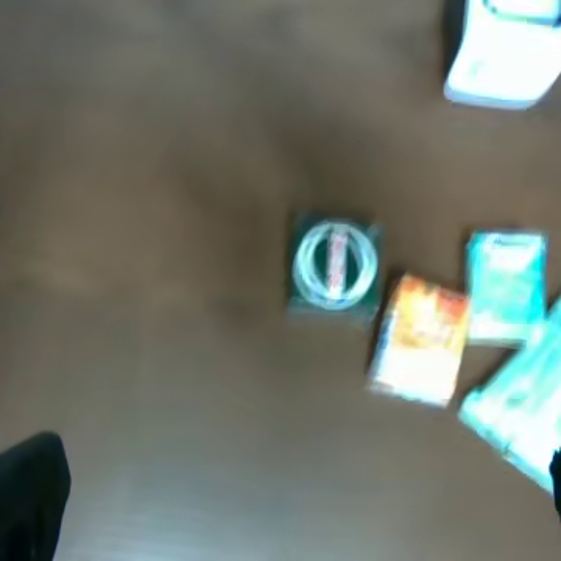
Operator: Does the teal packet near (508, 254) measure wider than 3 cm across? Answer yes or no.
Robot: Yes
